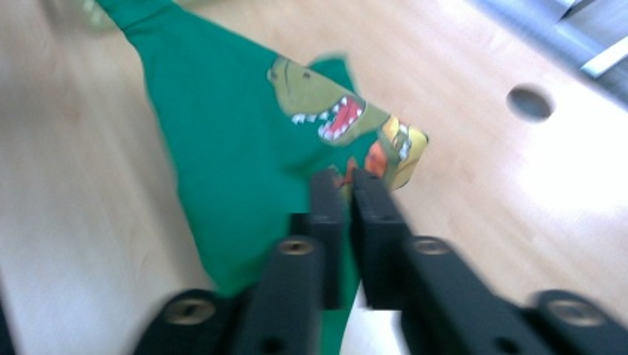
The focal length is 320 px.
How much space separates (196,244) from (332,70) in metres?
0.229

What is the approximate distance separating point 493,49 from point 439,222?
24.8 centimetres

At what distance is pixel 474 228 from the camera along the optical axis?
0.285m

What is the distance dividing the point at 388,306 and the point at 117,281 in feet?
0.828

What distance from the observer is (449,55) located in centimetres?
38.2

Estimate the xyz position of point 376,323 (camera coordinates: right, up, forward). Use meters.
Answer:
(0.049, -0.113, 0.247)

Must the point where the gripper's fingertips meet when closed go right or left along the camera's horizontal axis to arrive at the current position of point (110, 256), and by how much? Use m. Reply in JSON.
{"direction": "left", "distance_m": 0.176}

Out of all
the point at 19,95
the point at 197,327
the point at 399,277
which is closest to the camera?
the point at 197,327

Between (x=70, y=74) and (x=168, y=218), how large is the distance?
214 millimetres

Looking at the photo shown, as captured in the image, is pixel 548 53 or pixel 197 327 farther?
pixel 548 53

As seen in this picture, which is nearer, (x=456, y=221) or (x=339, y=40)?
(x=456, y=221)

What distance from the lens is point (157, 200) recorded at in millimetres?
287

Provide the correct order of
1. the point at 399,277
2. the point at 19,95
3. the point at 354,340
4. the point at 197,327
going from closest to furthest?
the point at 197,327 < the point at 399,277 < the point at 354,340 < the point at 19,95

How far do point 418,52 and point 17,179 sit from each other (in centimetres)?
43.3

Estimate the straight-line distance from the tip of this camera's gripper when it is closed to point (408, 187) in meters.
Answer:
0.204

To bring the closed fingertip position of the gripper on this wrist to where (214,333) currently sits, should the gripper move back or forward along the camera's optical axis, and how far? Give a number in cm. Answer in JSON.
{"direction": "back", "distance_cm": 6.0}

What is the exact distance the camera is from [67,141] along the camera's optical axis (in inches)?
12.26

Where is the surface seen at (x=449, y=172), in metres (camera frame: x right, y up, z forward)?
(0.131, 0.005, 0.310)

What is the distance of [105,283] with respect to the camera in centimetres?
25.4

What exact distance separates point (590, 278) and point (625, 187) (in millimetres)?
112

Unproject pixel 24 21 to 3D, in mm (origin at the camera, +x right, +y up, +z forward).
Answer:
(-344, 186, 382)

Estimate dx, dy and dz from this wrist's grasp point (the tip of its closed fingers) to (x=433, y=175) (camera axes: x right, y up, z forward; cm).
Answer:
(10.6, 0.8, 19.5)

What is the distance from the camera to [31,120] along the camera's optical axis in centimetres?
32.1

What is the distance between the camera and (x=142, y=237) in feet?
0.892

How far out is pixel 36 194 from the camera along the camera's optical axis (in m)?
0.286

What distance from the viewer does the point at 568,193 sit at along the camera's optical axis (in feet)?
1.003

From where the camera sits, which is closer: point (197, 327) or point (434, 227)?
point (197, 327)
